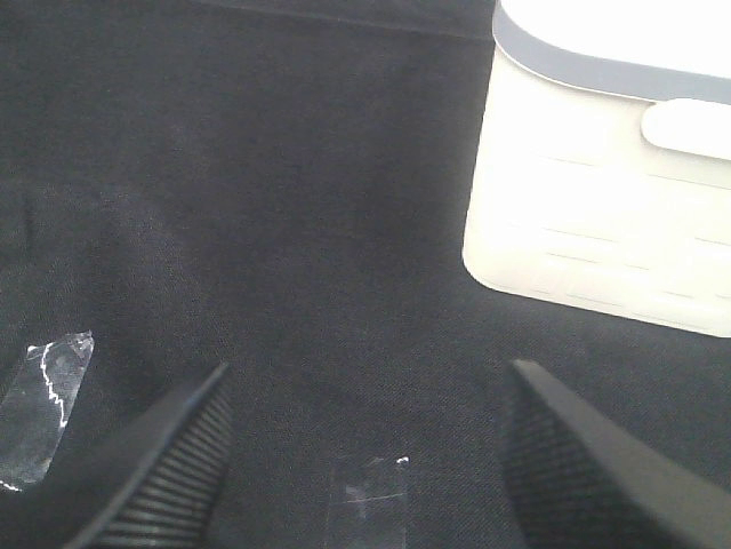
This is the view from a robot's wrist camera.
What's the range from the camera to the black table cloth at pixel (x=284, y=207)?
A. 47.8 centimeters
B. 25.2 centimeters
A. 47.8 centimeters
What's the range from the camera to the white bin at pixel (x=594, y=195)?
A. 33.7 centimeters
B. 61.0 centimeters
A. 33.7 centimeters
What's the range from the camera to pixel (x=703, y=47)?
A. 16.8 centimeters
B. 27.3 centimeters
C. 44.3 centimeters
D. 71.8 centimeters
B. 27.3 centimeters
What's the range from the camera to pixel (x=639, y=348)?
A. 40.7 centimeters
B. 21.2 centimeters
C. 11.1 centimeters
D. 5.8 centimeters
A. 40.7 centimeters
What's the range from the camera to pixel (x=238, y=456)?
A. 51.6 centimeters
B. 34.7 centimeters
B. 34.7 centimeters
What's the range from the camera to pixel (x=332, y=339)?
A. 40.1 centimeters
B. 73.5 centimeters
A. 40.1 centimeters
